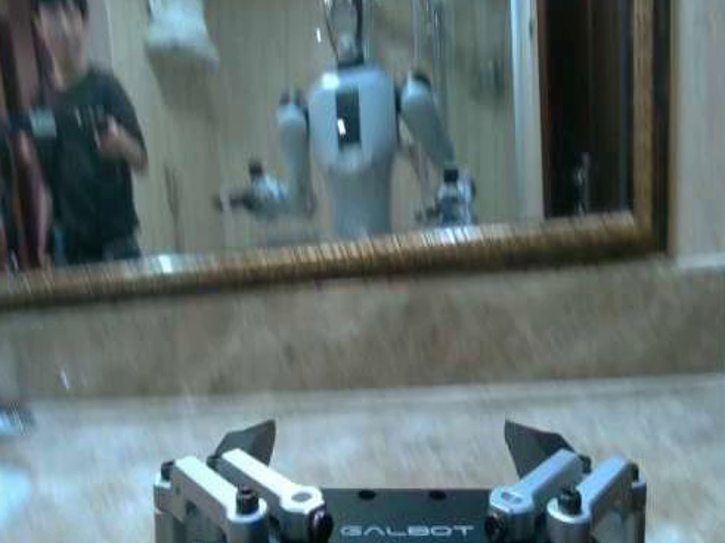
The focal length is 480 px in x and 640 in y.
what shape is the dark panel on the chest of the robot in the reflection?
it's an upright rectangle.
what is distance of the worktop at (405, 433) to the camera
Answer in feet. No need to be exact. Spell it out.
Two feet.
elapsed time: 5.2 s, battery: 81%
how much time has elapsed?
5.2 s
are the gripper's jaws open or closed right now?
open
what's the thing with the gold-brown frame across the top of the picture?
it's a mirror.
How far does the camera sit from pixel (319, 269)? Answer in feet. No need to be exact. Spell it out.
Two feet.
